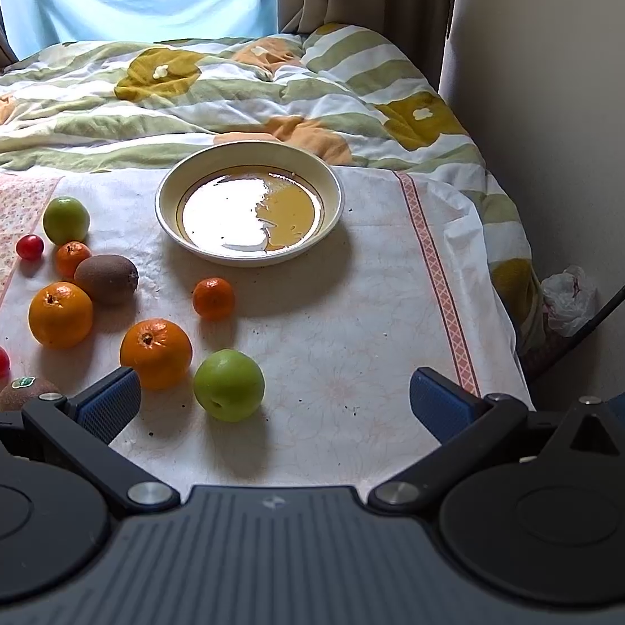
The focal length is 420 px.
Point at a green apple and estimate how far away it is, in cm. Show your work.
Location: (230, 384)
Edges: (204, 361), (256, 409)
Apparent size = √((256 - 204)² + (409 - 361)²) = 71 px
Physical size ≈ 5.1 cm
Distance = focal length · physical size / apparent size = 420 · 5.1 / 71 = 30.2 cm
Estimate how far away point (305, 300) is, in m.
0.389
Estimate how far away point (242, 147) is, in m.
0.502
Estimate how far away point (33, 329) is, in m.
0.326
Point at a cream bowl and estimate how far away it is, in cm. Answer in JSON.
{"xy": [270, 154], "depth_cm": 50.3}
